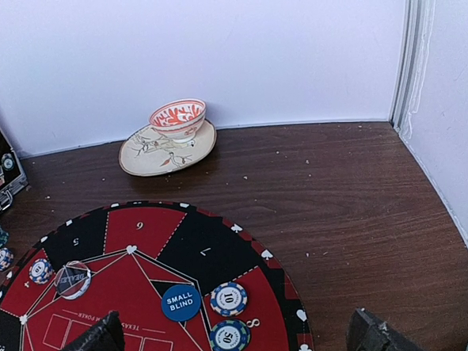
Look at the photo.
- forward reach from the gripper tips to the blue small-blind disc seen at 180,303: 15 centimeters.
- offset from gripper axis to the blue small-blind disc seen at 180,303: Left by 6 centimeters, down by 15 centimeters.
